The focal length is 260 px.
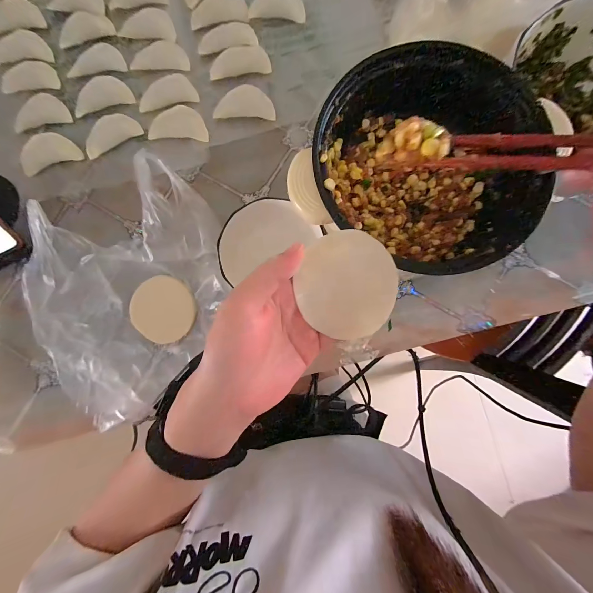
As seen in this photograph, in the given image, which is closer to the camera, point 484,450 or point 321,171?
point 321,171

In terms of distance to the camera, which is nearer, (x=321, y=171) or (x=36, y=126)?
(x=321, y=171)

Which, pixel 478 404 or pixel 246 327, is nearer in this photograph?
pixel 246 327

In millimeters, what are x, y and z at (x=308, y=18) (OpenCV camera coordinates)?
(16, -377, 358)

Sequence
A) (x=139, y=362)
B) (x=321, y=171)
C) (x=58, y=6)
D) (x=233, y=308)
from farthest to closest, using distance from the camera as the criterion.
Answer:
(x=58, y=6), (x=139, y=362), (x=321, y=171), (x=233, y=308)

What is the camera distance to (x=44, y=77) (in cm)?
35.1

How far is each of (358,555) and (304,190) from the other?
0.272 meters

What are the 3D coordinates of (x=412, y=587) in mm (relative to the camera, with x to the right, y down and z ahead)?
(73, 182, 165)

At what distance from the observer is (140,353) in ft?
1.057

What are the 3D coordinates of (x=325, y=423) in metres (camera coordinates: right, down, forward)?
(0.039, 0.168, 0.349)

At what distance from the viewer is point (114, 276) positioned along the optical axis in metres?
0.324

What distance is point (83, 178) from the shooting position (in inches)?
13.49

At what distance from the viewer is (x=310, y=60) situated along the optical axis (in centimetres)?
33.8

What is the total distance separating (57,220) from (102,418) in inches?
9.65

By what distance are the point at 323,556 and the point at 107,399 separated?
0.907 feet

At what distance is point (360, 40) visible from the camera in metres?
0.336

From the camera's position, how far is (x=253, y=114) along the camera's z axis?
0.345 metres

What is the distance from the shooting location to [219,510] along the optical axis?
0.211m

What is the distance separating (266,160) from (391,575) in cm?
41.3

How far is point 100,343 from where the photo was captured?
32.1 cm

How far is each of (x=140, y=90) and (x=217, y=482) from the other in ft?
1.562

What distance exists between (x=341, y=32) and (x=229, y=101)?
17.5 centimetres

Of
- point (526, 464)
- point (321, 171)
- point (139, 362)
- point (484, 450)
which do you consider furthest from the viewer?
point (484, 450)
